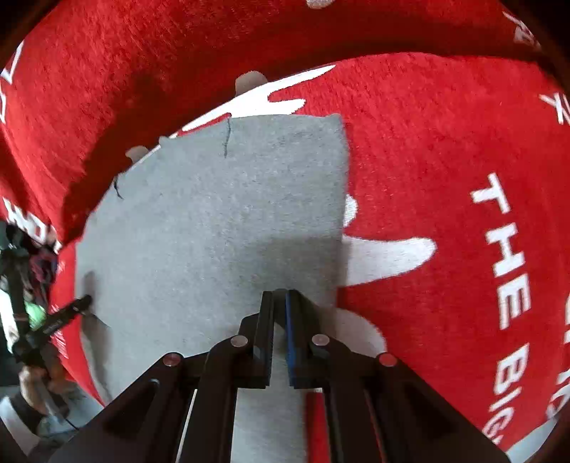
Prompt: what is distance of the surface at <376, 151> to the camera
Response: around 13.5 centimetres

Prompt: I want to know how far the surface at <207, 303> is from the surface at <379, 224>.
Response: around 12.1 centimetres

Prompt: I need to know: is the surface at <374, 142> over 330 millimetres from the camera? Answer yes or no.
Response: no

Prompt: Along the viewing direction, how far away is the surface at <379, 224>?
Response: around 12.5 centimetres

